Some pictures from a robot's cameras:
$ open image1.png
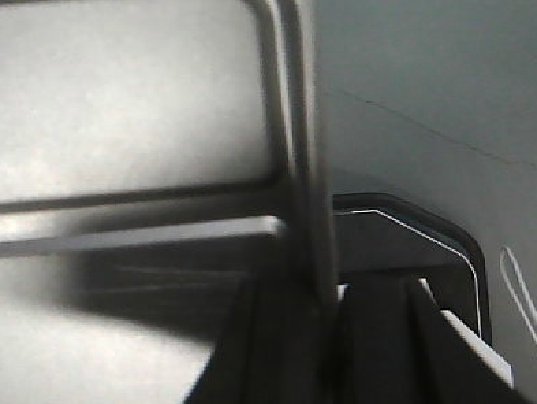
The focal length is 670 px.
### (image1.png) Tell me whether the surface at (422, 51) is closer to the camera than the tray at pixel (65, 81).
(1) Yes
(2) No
2

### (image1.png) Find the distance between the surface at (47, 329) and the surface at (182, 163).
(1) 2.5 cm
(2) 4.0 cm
2

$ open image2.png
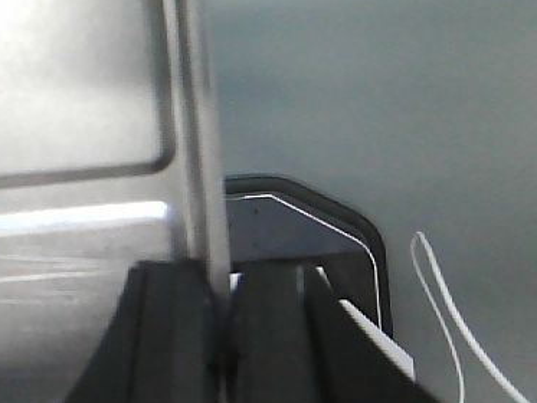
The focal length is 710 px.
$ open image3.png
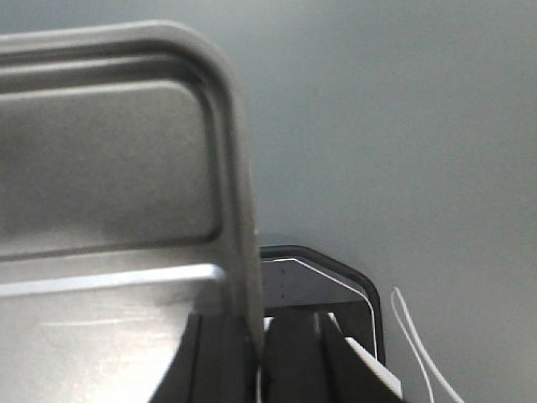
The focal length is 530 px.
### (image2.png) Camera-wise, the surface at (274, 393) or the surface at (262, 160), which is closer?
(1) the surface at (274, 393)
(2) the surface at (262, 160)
1

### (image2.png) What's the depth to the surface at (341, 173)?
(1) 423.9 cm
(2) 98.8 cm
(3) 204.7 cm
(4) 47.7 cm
2

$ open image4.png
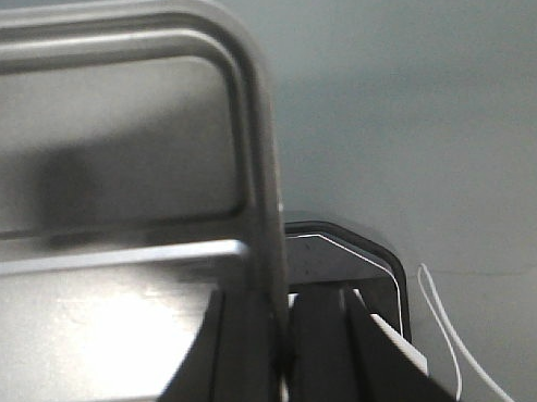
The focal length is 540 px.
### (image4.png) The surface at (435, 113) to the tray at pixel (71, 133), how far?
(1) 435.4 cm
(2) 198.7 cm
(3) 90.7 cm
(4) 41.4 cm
3

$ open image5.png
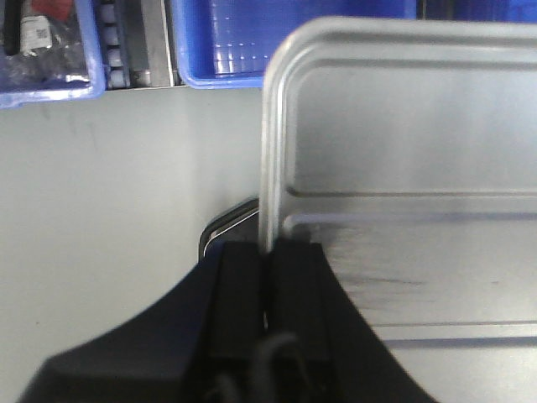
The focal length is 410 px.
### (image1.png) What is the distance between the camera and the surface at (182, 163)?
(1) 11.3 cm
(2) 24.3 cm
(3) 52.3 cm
1

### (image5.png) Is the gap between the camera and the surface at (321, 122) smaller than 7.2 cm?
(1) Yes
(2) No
2

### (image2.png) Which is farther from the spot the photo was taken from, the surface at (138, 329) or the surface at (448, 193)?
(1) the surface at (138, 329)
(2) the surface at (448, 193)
2

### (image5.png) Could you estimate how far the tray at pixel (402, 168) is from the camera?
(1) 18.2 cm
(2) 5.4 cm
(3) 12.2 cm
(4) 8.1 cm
3

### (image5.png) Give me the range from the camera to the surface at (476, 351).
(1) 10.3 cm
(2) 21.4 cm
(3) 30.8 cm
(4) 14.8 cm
4

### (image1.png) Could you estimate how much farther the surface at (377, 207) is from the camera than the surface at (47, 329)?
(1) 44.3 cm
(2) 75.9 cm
2

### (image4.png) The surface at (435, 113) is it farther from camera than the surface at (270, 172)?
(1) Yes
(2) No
1

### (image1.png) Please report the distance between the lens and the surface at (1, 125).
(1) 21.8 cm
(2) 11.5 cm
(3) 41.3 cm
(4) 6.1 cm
2

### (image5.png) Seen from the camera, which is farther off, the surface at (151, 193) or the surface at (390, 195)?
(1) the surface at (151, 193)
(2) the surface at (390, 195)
1

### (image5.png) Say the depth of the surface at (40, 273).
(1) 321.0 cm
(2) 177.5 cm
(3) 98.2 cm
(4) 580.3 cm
3

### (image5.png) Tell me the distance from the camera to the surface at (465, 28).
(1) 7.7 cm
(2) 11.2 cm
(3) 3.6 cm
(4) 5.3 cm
2

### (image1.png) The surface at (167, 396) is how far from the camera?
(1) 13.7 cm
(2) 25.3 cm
1

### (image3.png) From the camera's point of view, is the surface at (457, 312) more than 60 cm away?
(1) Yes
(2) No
1

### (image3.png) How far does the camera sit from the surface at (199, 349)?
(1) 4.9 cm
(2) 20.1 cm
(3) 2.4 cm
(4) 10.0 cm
4

